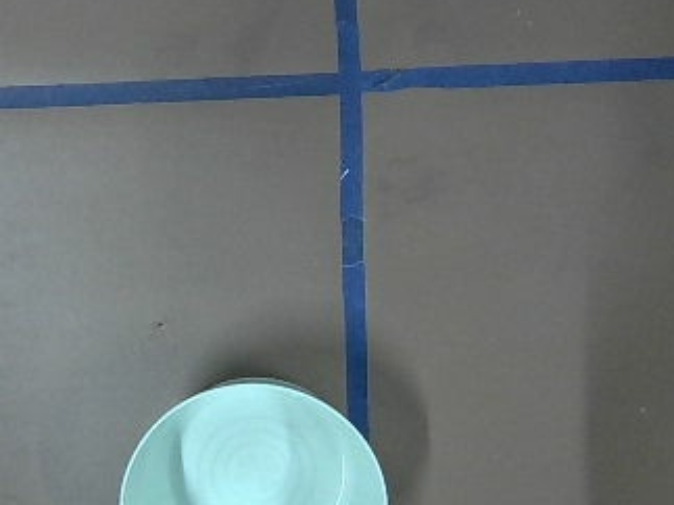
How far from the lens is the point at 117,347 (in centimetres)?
45.8

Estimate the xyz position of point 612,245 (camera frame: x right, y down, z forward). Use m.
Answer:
(0.129, -0.003, 0.458)

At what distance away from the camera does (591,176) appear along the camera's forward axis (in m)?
0.45

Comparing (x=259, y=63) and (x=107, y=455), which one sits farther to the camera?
(x=107, y=455)

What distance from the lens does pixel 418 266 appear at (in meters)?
0.46

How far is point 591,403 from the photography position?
0.47 m

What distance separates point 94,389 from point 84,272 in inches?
2.27

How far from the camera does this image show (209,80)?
17.16 inches

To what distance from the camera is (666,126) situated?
1.472ft

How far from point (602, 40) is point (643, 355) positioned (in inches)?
5.93

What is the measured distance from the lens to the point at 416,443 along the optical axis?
0.47 metres

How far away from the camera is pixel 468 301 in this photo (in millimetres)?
461

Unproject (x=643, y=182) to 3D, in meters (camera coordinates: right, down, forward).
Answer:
(0.142, -0.032, 0.453)

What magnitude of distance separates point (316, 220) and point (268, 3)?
0.331 ft

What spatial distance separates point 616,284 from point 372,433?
13.6cm

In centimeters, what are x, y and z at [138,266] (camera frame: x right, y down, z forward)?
(-9.3, 0.6, 45.1)

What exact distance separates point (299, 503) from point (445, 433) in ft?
0.26

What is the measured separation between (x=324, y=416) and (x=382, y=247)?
0.08 meters

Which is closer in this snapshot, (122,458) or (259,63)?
(259,63)

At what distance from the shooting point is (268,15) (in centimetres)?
43.2

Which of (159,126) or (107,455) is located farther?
(107,455)
